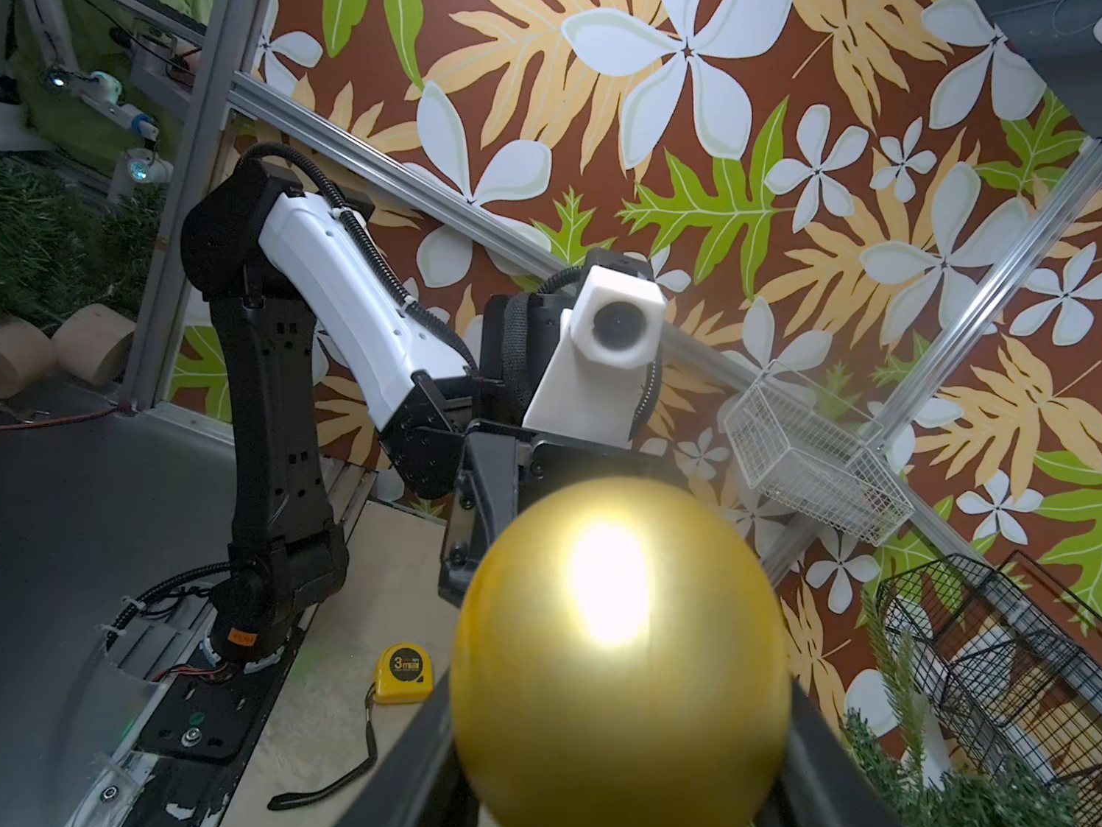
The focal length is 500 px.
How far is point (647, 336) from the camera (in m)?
0.211
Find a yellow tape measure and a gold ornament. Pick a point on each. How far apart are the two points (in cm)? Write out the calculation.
Yellow tape measure: pixel (405, 665), depth ≈ 52.9 cm
Gold ornament: pixel (621, 680), depth ≈ 6.4 cm
Offset across the image ≈ 32.4 cm
Depth offset = 52.9 - 6.4 = 46.5 cm
Total distance = √(offset across the image² + depth offset²) = √(32.4² + 46.5²) = 56.7 cm
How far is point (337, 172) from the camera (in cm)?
57.4
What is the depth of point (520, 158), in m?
0.606
